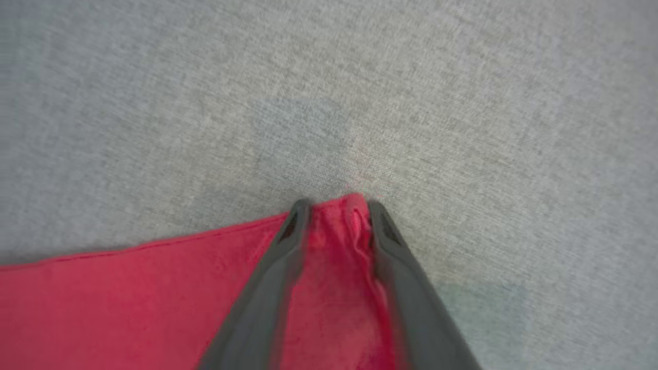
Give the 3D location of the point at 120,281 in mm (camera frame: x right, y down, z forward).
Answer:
(-83, 39, 99)

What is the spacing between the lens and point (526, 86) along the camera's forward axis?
9.3 cm

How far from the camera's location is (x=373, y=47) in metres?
0.089

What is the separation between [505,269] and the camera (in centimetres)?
10.3

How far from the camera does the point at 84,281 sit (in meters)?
0.098

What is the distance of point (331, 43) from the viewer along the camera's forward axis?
88 millimetres

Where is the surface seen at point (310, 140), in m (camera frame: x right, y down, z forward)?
(-0.006, -0.016, 0.092)

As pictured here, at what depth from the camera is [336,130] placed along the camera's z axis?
0.092 metres

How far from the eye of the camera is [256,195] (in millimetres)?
95

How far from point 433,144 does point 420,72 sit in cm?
2.7

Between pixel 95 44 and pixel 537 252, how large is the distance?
7.39 inches

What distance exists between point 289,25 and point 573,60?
0.110 meters

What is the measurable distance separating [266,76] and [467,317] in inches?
4.98

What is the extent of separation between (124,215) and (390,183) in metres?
0.103

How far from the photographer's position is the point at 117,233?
97 mm

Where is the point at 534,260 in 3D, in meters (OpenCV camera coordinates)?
(0.087, 0.032, 0.103)

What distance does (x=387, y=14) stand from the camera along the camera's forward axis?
88mm

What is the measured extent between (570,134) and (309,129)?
103mm
